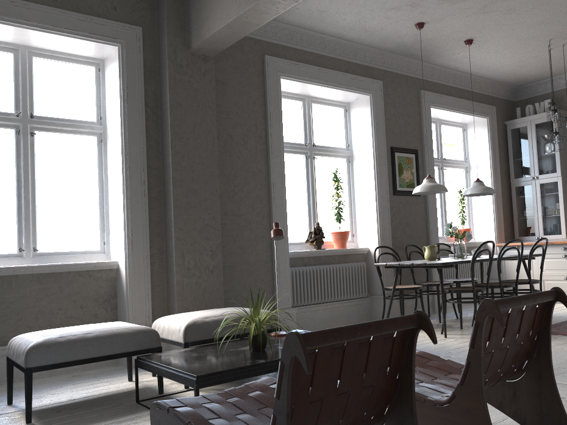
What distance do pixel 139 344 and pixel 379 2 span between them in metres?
3.88

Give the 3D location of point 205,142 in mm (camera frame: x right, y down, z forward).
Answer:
(-711, -638, 5015)

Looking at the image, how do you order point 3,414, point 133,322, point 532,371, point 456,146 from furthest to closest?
point 456,146, point 133,322, point 3,414, point 532,371

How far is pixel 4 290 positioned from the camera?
14.2 feet

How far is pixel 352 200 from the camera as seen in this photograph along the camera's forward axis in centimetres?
683

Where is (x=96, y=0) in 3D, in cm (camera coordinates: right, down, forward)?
(-160, -181, 474)

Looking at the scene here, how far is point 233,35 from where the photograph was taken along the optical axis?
4656mm

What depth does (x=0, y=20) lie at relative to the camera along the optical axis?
4.27 meters

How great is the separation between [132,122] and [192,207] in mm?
896

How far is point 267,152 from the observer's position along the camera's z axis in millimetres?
5654

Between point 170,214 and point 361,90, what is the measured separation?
117 inches

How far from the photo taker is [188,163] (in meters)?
4.90

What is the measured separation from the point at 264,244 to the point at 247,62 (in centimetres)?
188

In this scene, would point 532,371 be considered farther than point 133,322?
No

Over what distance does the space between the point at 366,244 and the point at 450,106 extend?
2.47 m

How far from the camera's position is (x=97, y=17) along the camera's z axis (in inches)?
185

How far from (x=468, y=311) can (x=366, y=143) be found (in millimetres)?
2579

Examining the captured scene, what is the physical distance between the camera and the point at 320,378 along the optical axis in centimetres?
150

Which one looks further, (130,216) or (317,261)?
(317,261)

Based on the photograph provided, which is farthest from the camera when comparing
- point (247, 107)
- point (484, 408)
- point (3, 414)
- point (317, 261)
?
point (317, 261)

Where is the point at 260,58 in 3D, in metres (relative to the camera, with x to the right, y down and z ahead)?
(-0.24, -1.61, 5.70)

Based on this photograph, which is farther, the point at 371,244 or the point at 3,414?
the point at 371,244

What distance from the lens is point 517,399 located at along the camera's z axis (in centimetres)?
228
